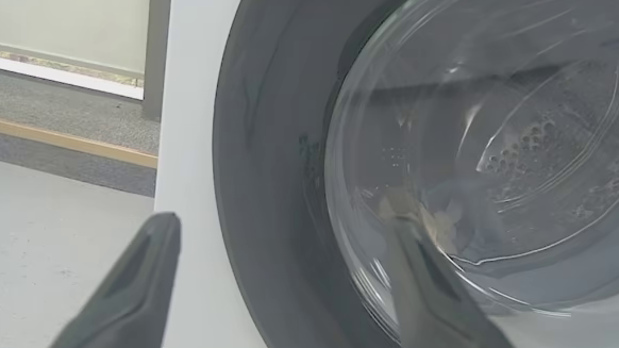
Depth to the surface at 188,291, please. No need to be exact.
Close to 54 cm.
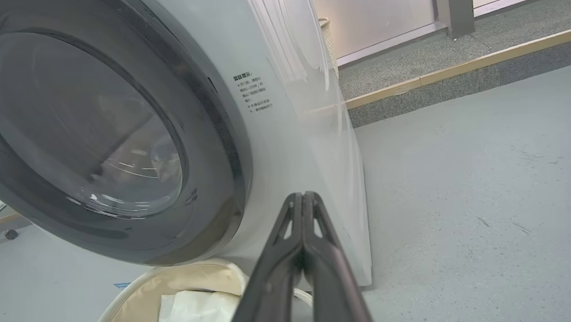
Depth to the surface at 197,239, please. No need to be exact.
Close to 46 cm.
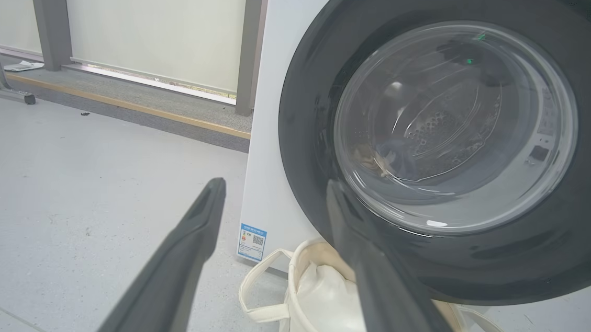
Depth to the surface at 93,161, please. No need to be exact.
Close to 102 cm.
